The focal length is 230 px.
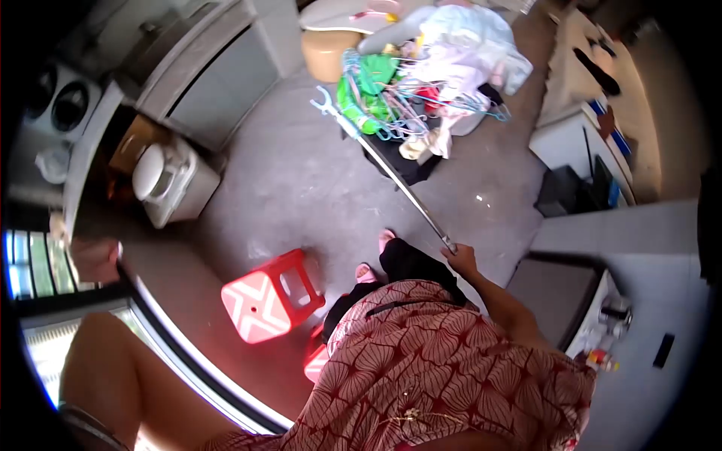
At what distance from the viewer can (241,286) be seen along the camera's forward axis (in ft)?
2.648

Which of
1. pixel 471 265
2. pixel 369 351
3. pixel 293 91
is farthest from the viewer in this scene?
pixel 293 91

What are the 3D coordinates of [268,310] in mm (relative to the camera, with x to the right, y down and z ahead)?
(-367, 334, 814)

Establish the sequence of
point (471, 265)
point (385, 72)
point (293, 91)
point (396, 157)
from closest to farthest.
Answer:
point (471, 265) → point (385, 72) → point (396, 157) → point (293, 91)

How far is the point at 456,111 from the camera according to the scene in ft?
2.388

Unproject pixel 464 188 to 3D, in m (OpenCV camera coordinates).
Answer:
(0.595, -0.213, 1.246)

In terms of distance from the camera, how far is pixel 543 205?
121.0 cm

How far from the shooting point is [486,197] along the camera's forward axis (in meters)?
1.232

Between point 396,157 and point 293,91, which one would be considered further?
point 293,91

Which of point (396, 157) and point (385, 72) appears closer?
point (385, 72)

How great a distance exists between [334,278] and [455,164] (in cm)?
94.1

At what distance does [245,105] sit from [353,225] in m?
1.060

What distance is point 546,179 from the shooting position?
1178 mm

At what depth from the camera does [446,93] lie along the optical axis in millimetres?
673

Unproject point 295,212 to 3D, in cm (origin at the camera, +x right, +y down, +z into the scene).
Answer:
(-37.1, -7.0, 125.2)

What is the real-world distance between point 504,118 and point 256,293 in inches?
44.48

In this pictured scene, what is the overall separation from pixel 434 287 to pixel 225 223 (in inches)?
48.50

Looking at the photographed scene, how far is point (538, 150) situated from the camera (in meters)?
1.168

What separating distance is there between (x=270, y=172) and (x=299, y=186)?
0.195m

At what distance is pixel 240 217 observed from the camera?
1.216 meters

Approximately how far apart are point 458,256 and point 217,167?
1400mm

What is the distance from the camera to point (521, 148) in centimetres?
120.3

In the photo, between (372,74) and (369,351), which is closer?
(369,351)
